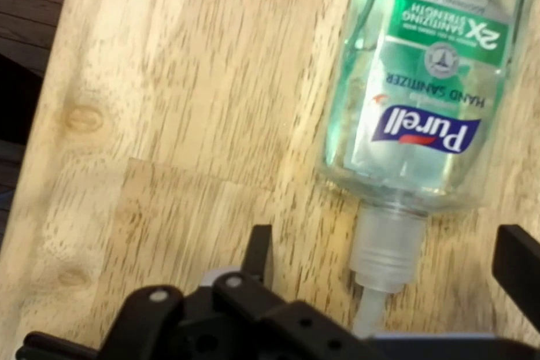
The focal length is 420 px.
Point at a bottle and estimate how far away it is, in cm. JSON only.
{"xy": [425, 93], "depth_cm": 15.3}
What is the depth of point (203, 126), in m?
0.185
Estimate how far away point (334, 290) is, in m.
0.193
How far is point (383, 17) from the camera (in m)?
0.156
